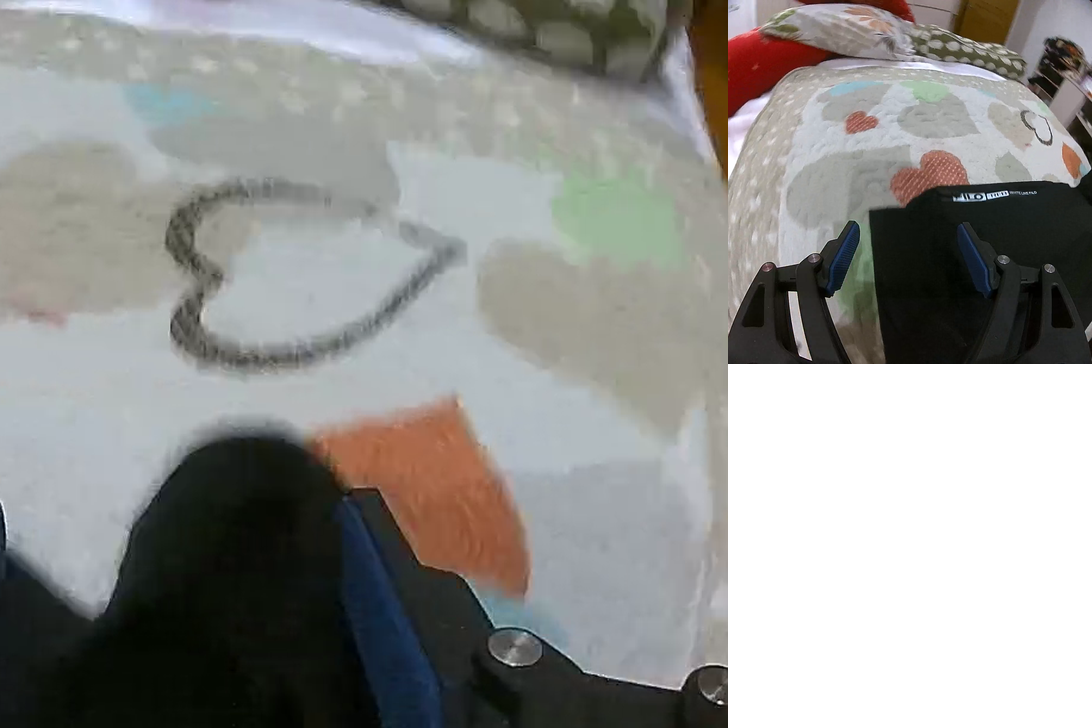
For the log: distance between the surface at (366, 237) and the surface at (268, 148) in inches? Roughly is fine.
3 inches
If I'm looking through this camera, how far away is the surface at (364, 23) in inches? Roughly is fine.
18 inches
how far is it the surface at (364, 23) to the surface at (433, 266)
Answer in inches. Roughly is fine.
9 inches
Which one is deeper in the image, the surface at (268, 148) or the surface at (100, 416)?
The surface at (268, 148)
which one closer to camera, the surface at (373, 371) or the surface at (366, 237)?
The surface at (373, 371)
